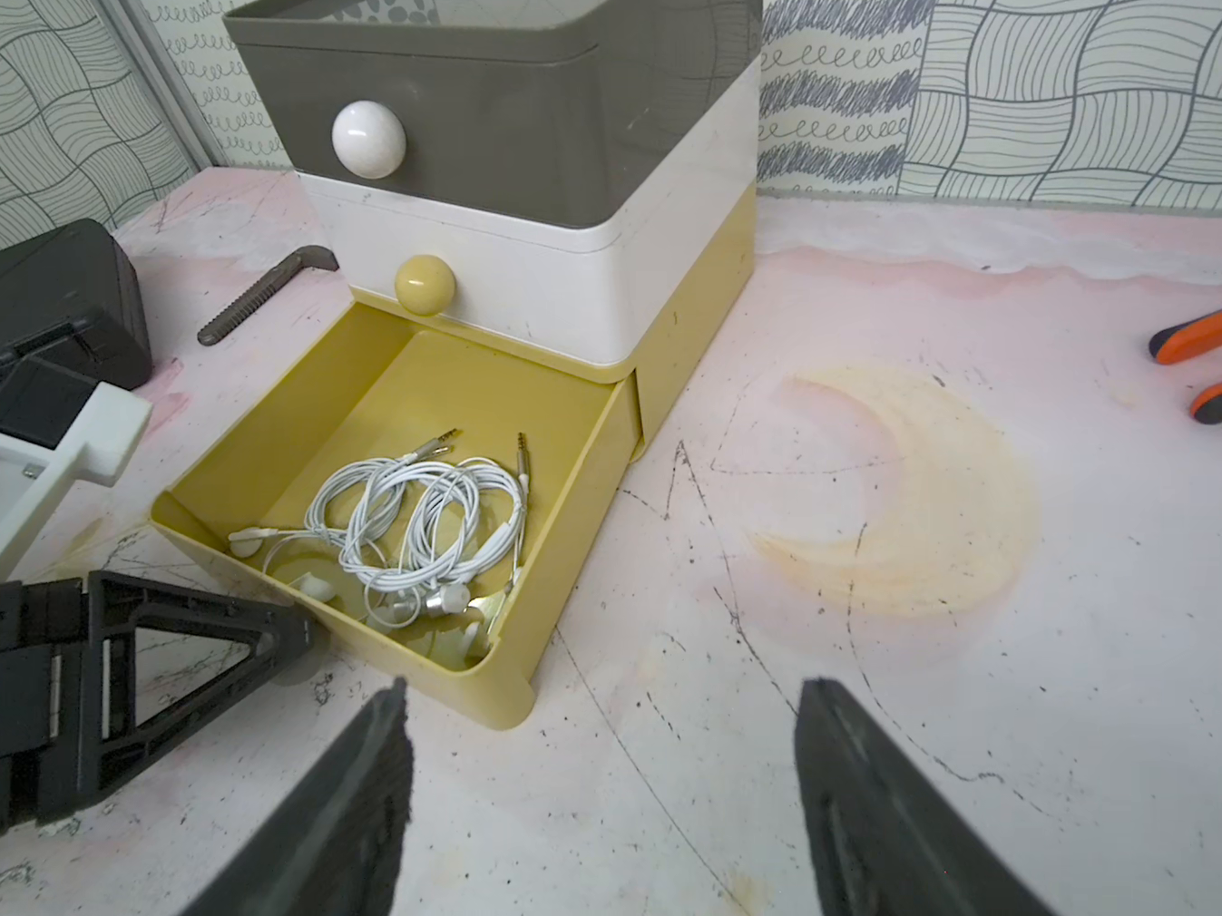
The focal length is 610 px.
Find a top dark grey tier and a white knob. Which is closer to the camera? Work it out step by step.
Top dark grey tier: pixel (551, 34), depth ~ 19.7 cm
White knob: pixel (369, 143), depth ~ 24.7 cm
Comparison: 19.7 < 24.7
Closer: top dark grey tier
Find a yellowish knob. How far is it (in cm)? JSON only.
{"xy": [424, 276], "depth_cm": 29.4}
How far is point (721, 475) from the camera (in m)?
0.333
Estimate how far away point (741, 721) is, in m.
0.248
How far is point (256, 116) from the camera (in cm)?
72.0
